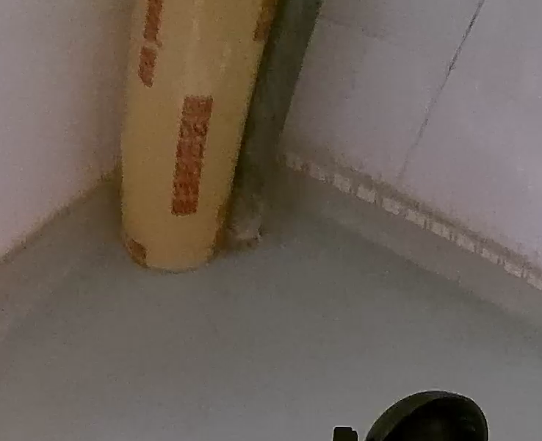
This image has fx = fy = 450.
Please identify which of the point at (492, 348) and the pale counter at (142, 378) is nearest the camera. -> The pale counter at (142, 378)
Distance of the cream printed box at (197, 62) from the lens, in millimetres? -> 263 millimetres
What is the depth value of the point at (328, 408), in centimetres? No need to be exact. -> 29 centimetres
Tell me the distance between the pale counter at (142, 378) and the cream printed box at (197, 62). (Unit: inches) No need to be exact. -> 8 inches
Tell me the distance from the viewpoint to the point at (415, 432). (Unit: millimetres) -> 110 millimetres
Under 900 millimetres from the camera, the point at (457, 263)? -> Yes
